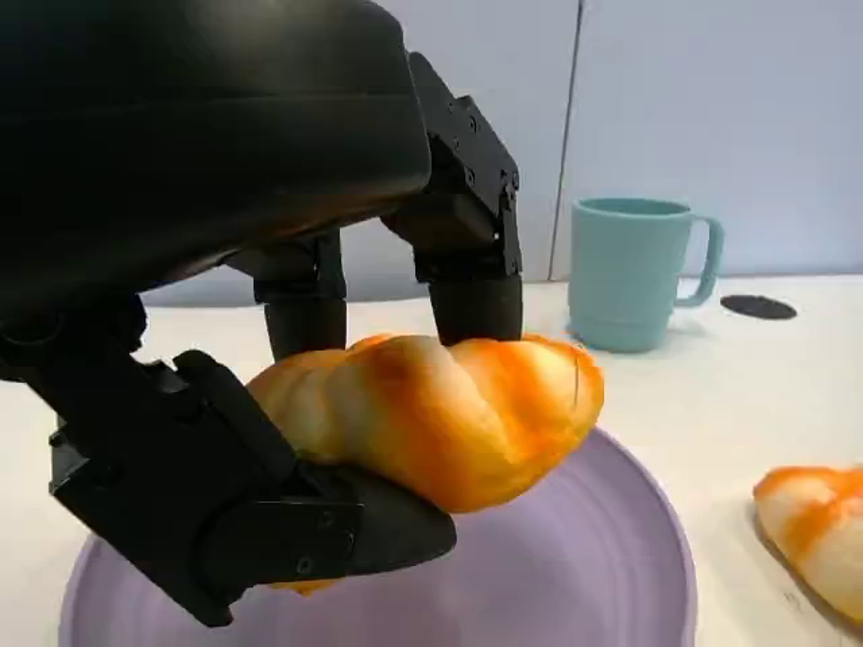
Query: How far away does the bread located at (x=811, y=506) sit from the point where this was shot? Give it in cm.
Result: 18.6cm, roughly.
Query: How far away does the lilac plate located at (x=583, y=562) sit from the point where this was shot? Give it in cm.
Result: 18.6cm, roughly.
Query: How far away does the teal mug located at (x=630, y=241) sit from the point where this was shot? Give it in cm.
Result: 32.1cm, roughly.
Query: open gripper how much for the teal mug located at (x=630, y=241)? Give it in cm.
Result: It's about 10.0cm across.
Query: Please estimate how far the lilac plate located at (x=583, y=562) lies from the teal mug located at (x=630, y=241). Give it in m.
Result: Just about 0.201m.
